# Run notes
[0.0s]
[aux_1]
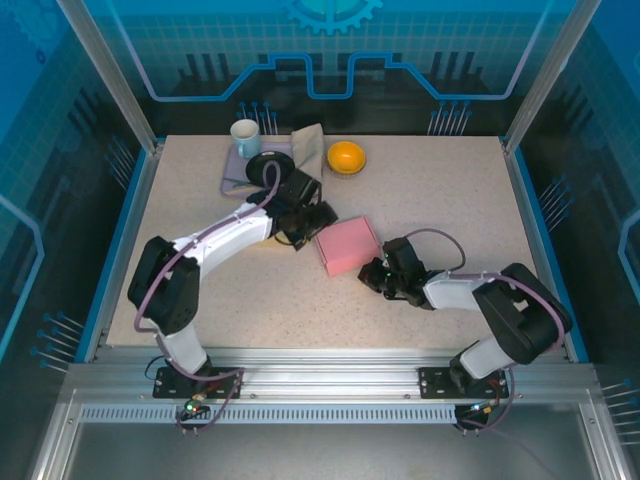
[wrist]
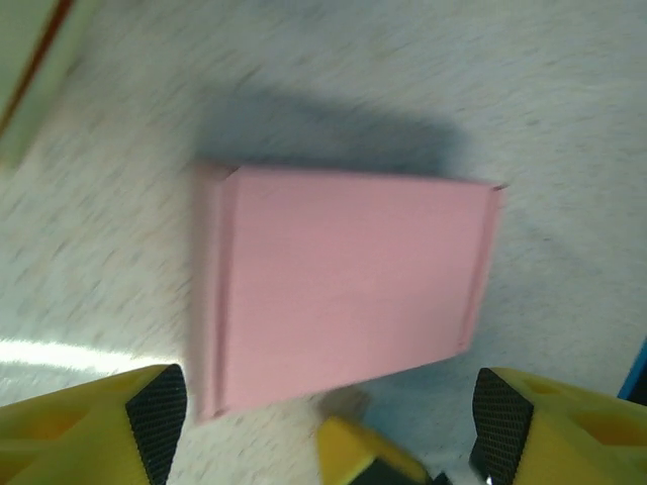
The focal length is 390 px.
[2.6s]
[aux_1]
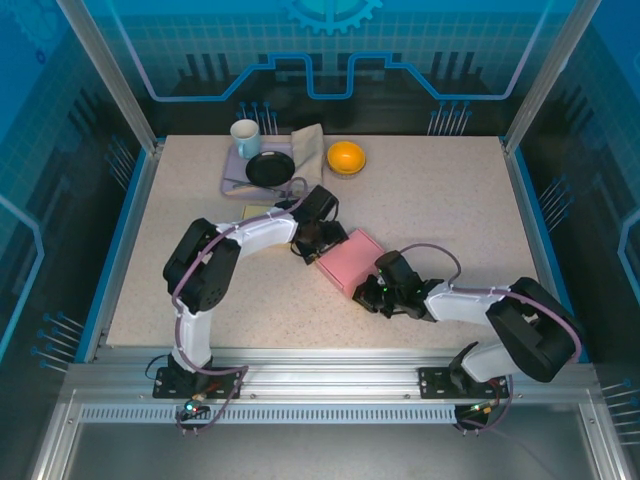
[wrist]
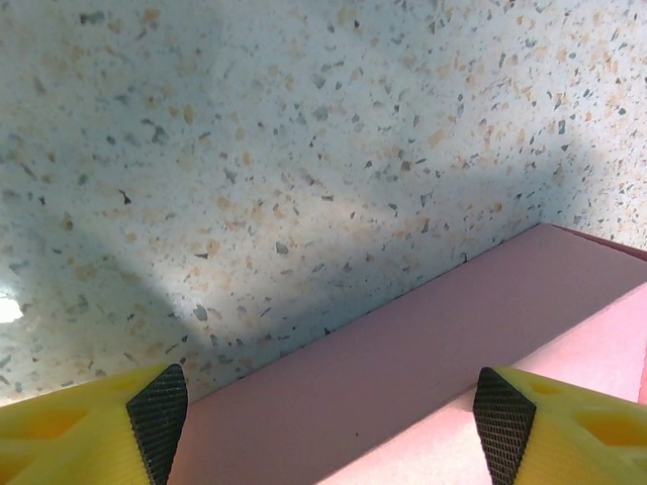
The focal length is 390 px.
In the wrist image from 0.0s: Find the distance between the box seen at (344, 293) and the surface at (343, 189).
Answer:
approx. 48 mm
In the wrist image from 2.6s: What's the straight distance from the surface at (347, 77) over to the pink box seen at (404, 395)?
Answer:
approx. 77 mm
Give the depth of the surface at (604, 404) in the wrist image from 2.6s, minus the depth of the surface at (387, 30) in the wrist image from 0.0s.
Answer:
-128 mm
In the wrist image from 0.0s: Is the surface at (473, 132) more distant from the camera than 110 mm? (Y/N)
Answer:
Y
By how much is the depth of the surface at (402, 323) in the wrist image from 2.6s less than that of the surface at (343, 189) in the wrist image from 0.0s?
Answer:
45 mm
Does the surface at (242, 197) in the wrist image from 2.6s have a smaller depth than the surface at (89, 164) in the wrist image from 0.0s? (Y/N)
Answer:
Y
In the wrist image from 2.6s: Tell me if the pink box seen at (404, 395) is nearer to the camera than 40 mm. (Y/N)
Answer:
N
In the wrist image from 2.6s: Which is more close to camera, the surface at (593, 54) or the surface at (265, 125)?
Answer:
the surface at (265, 125)
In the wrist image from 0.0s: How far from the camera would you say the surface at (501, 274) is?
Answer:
approx. 305 mm
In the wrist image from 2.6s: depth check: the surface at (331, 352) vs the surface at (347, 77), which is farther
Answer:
the surface at (331, 352)
